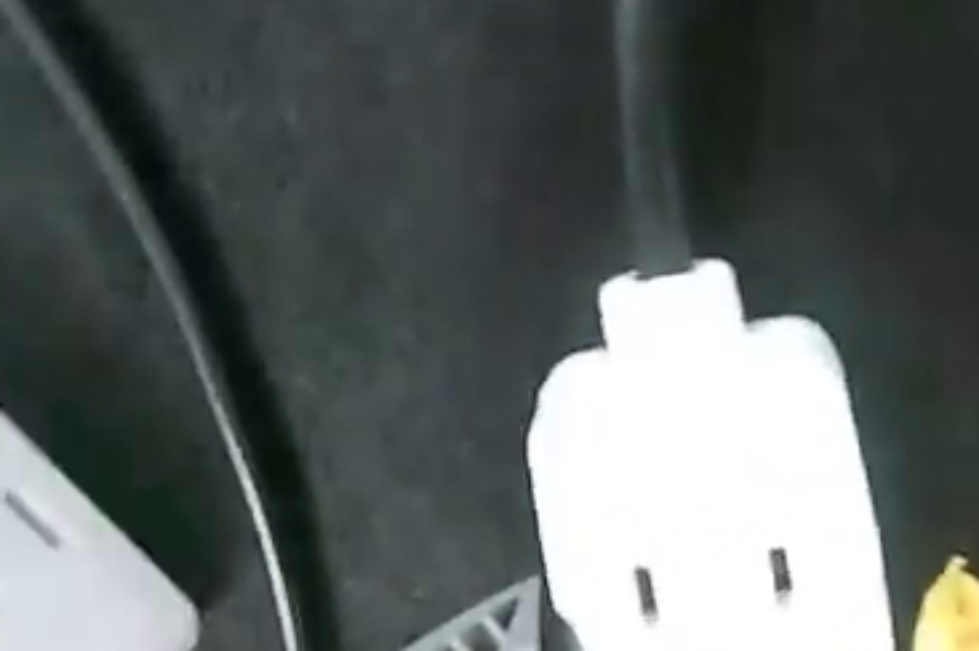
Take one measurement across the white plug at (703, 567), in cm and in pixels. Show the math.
Physical span ≈ 2.8 cm
Opposite edges: (551, 591), (878, 541)
Apparent span = √((878 - 551)² + (591 - 541)²) = 331 px
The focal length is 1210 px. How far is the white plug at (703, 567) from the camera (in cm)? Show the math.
Depth = focal length × physical span / apparent span = 1210 × 2.8 / 331 = 10.2 cm
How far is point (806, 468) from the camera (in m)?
0.099
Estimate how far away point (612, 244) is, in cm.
11.3
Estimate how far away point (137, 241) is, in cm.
11.3
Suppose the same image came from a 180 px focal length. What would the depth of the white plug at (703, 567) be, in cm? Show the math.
Depth = focal length × physical span / apparent span = 180 × 2.8 / 331 = 1.5 cm
